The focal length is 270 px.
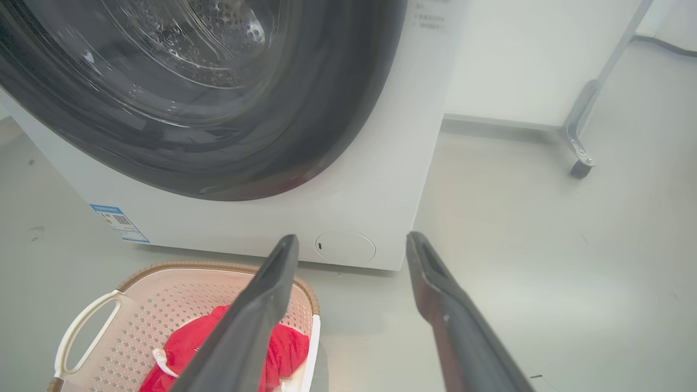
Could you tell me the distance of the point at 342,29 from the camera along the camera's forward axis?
197 mm

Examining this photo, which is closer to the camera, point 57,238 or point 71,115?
point 71,115

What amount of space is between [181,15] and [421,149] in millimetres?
306

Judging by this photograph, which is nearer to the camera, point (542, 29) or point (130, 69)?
point (130, 69)

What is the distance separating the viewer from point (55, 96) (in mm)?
285

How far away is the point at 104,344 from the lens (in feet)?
1.056

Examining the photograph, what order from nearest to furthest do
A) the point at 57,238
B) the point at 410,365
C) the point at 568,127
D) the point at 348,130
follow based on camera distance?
1. the point at 348,130
2. the point at 410,365
3. the point at 57,238
4. the point at 568,127

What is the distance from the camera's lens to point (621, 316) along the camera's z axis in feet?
1.514

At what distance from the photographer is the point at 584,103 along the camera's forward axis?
78.5cm

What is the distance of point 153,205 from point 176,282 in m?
0.145

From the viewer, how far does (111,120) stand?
0.319m

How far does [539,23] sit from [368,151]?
700 millimetres

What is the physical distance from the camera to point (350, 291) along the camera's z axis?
49.5 centimetres

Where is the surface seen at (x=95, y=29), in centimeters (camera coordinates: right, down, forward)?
(-28.0, -20.9, 28.2)

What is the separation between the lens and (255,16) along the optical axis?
27.6cm

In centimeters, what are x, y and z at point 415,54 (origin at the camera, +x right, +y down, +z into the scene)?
(6.0, -14.5, 23.9)

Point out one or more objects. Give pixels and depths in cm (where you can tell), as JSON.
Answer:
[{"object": "basket", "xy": [163, 296], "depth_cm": 38.9}, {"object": "wheeled frame leg", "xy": [580, 163]}]

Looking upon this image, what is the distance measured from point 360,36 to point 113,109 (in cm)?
31.7
